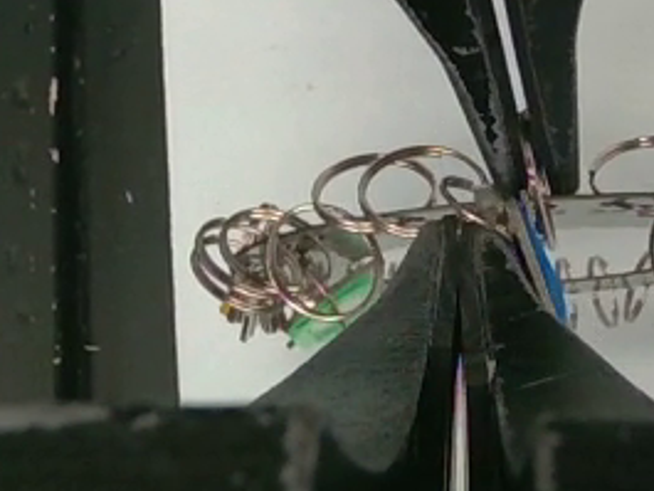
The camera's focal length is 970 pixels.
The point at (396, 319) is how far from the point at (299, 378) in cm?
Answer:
1.7 cm
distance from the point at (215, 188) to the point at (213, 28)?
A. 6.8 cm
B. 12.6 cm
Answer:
A
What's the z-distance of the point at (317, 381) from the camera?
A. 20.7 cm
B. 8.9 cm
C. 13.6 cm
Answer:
B
